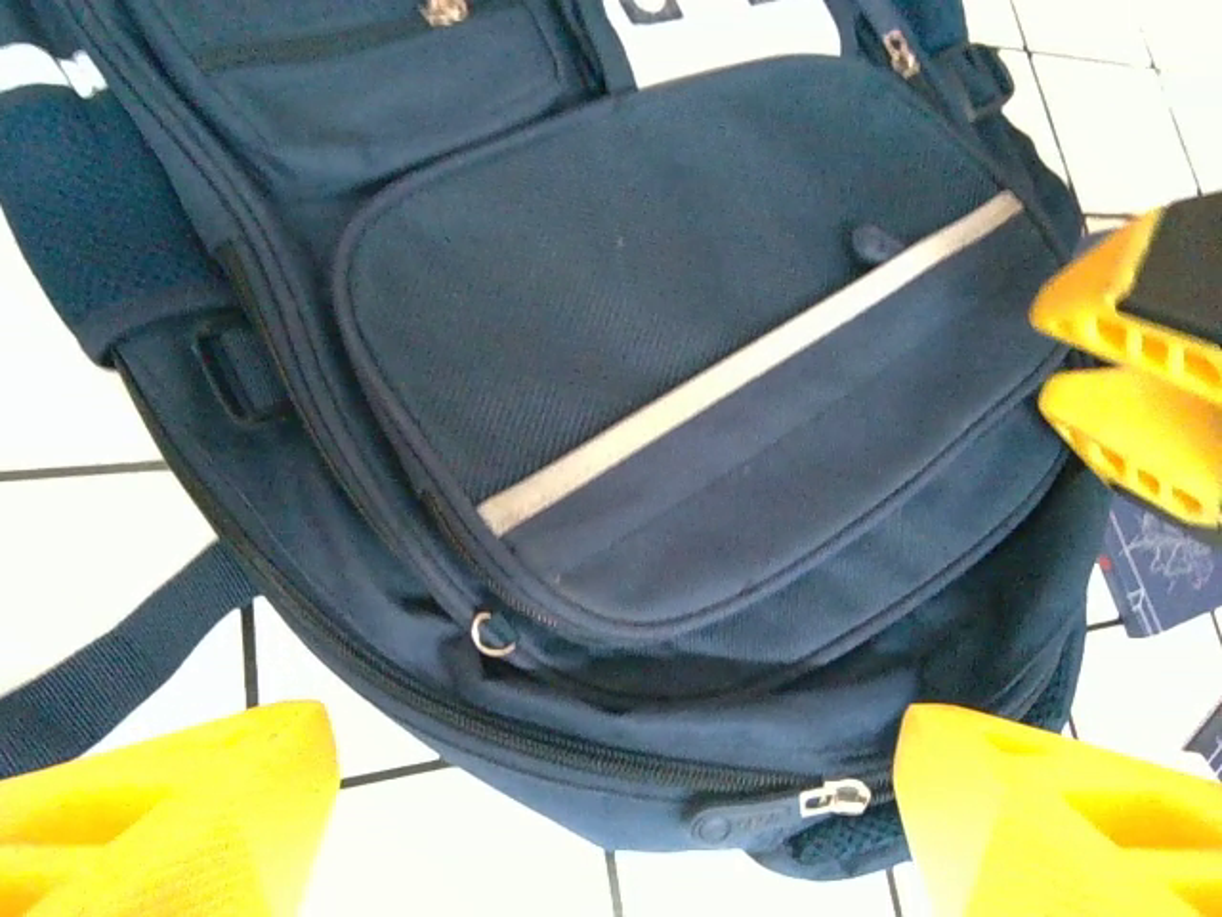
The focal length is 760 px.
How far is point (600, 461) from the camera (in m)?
0.210
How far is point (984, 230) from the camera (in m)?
0.272
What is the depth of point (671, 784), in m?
0.197
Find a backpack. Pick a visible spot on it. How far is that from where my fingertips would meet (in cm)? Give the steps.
Where the fingertips would meet: at (618, 738), depth ≈ 9.4 cm
Backpack: at (596, 400), depth ≈ 21.5 cm
Ahead = object depth - fingertip depth = 21.5 - 9.4 = 12.1 cm
Right of the fingertips ≈ -0.4 cm
Down from the fingertips ≈ -5.2 cm
Distance = √(ahead² + right² + down²) = √(12.1² + (-0.4)² + (-5.2)²) = 13.2 cm
